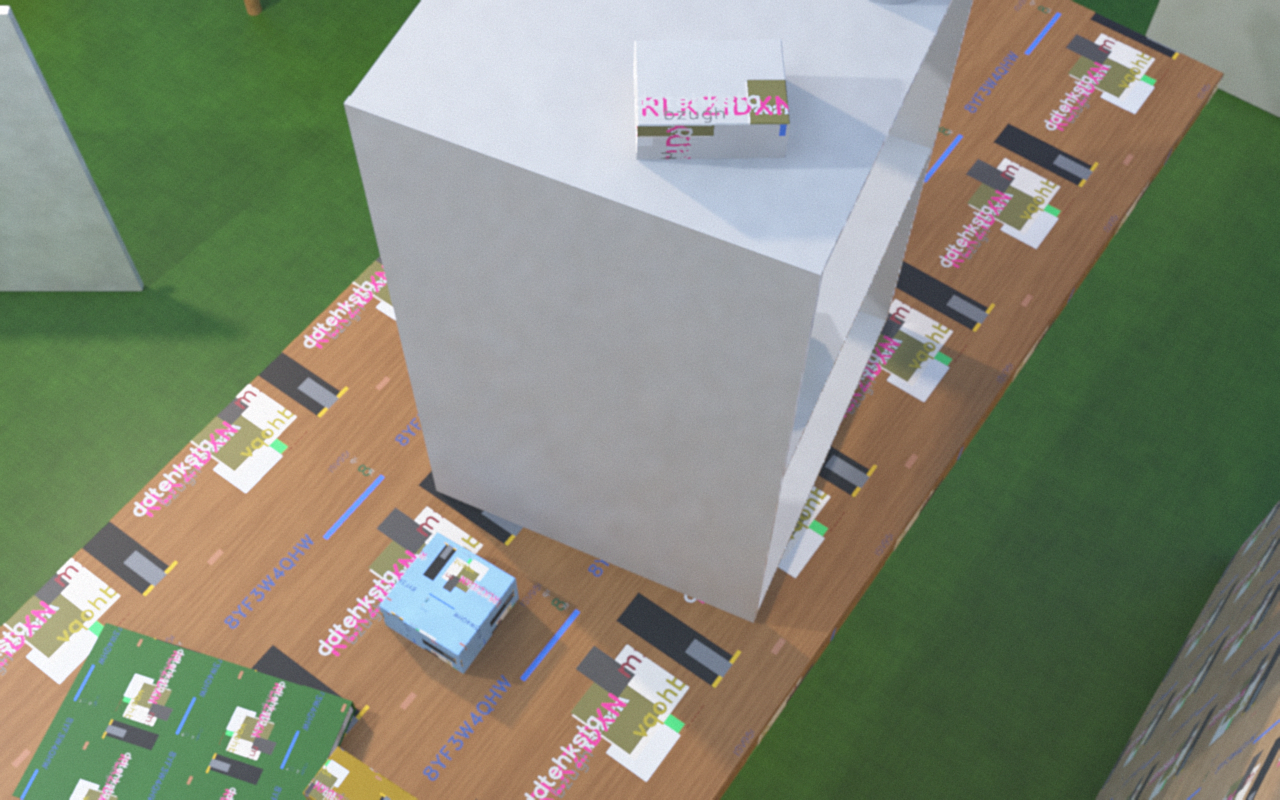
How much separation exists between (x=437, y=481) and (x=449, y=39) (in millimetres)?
505

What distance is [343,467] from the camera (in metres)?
1.368

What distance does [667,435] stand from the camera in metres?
1.080

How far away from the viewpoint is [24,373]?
2.440 metres

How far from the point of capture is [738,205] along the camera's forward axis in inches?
34.35

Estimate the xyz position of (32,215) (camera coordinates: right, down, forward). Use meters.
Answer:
(-0.974, -0.296, 2.345)

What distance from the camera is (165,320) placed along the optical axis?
8.192 ft

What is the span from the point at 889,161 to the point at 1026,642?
1.194 metres

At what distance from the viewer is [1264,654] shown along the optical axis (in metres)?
1.416

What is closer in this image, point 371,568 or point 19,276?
point 371,568

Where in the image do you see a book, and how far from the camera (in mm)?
(181, 729), 1216 mm

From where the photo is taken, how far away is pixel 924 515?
231.6 cm

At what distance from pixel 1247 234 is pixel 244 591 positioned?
1.998 m

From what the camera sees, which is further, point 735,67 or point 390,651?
point 390,651

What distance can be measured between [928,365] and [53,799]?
2.865ft

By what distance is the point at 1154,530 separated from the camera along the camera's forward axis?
90.78 inches

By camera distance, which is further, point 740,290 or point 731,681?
point 731,681

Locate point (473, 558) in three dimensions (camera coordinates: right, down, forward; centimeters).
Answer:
(-14.5, 13.8, 127.3)
